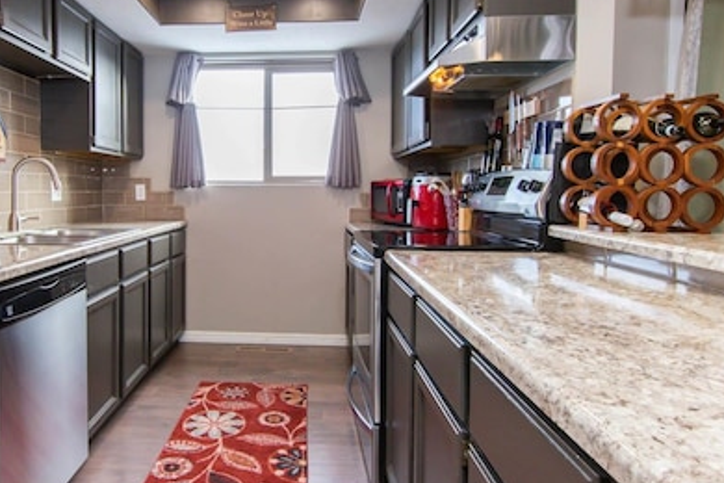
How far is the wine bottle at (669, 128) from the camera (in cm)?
176.3
